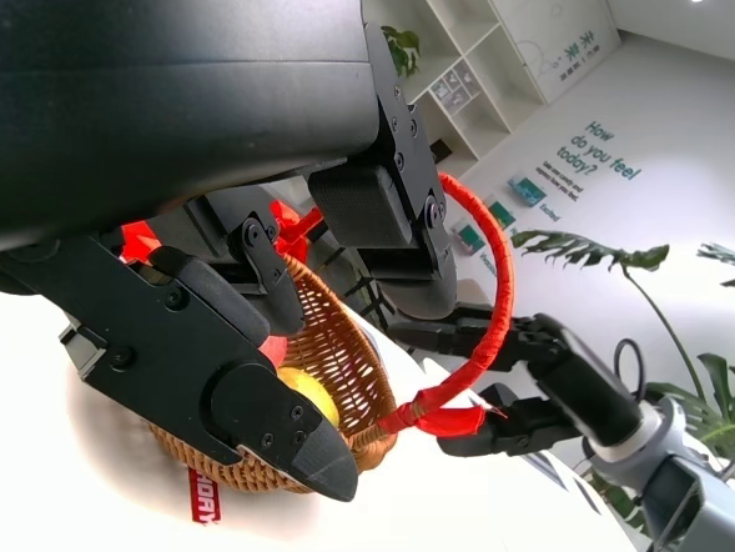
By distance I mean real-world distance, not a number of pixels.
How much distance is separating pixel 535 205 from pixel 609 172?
511 mm

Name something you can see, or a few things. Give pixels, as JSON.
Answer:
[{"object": "basket", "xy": [345, 364]}]

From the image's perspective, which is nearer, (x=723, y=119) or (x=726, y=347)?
(x=726, y=347)

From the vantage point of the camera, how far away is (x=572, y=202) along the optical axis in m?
3.278

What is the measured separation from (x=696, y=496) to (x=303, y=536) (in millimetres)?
237

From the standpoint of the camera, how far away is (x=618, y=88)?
3.472 m

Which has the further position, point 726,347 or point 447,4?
point 447,4

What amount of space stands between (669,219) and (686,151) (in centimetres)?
47.0

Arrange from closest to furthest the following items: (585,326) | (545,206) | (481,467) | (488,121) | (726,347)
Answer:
(481,467) < (726,347) < (585,326) < (545,206) < (488,121)

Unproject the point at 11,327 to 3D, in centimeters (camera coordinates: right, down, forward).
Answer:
(-18.6, 2.7, 25.9)

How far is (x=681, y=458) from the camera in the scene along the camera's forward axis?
0.305 meters

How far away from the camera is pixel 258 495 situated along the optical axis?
31.7 centimetres

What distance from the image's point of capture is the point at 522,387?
2.788 metres

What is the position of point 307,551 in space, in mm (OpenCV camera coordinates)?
(-38, 174, 311)

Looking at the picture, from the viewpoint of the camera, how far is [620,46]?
3.635 meters

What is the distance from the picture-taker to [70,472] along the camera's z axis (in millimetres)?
229

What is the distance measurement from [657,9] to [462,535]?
3.767 metres

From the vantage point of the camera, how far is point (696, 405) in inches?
57.52
